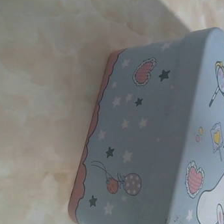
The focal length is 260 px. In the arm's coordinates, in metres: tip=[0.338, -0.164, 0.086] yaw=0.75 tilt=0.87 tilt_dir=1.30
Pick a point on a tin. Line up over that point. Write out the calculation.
Tin: pixel (188, 156)
Where the gripper would land: (25, 174)
Gap right in the image ≈ 0.042 m
Gap up in the image ≈ 0.016 m
Image right, in the arm's axes = (cos(yaw), sin(yaw)) = (cos(0.75), sin(0.75)) = (0.732, 0.682)
Image up, in the arm's axes = (-sin(yaw), cos(yaw)) = (-0.682, 0.732)
Move = gap right × image right + gap up × image up = 0.042 × (0.732, 0.682) + 0.016 × (-0.682, 0.732) = (0.020, 0.040) m
Target = tip + move = (0.338, -0.164) + (0.020, 0.040) = (0.358, -0.124) m
Distance to move = √(0.020² + 0.040²) = 0.045 m
Lined up to begin with (within 0.02 m)? 0.045 ≥ 0.02, so no
